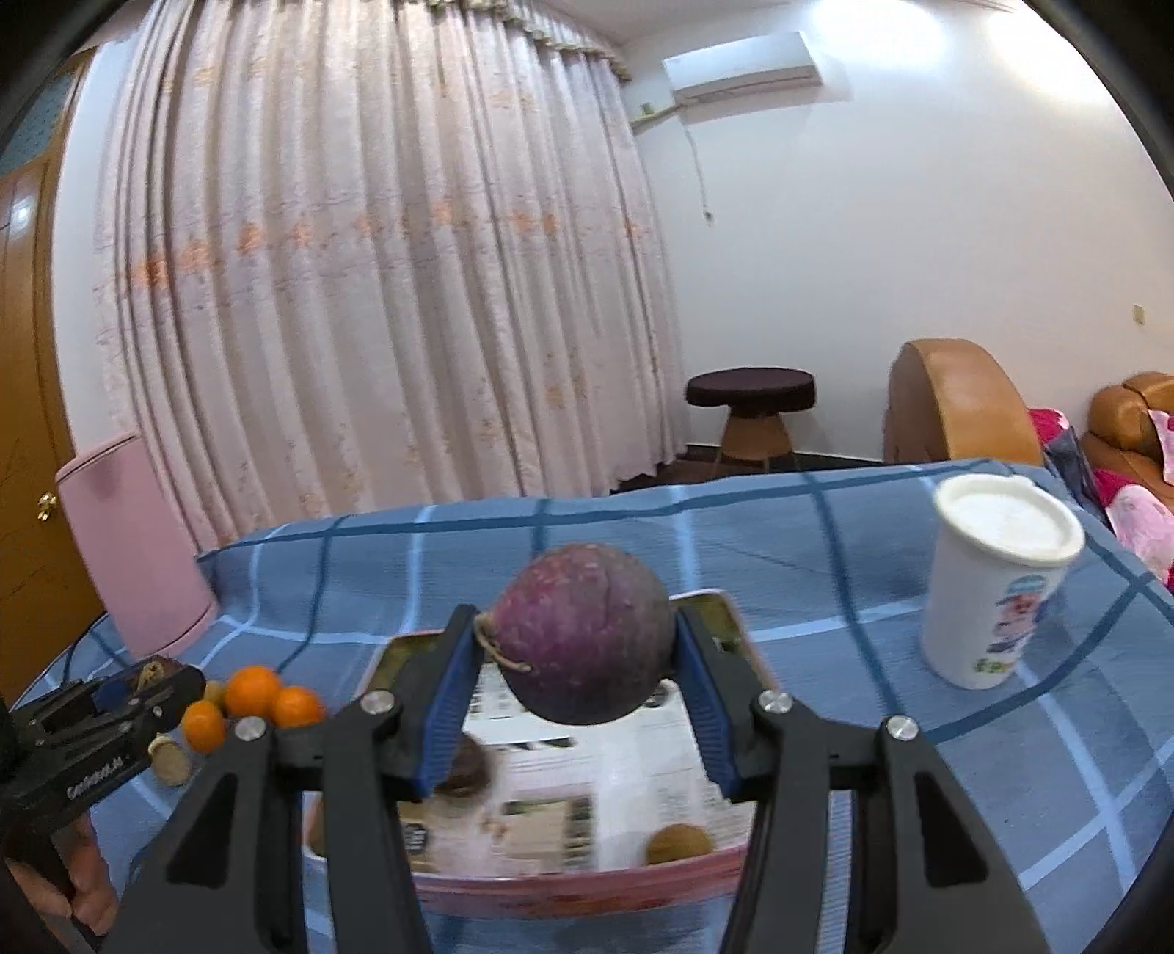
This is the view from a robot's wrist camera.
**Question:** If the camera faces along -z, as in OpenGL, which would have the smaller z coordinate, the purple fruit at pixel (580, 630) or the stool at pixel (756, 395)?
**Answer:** the stool

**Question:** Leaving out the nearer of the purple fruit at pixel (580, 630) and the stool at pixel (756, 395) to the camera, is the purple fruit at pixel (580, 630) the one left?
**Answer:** no

